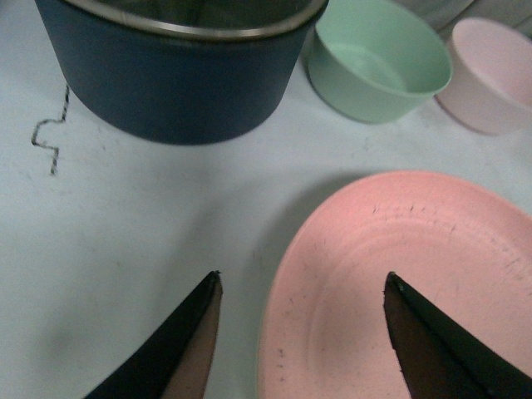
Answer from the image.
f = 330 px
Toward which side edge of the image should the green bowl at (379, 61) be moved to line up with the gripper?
Left
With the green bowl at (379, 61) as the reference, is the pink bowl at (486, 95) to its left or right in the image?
Right
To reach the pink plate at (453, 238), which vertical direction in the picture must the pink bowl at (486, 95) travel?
Down
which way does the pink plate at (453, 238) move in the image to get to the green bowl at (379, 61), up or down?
Up
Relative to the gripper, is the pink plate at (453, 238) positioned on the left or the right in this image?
Right
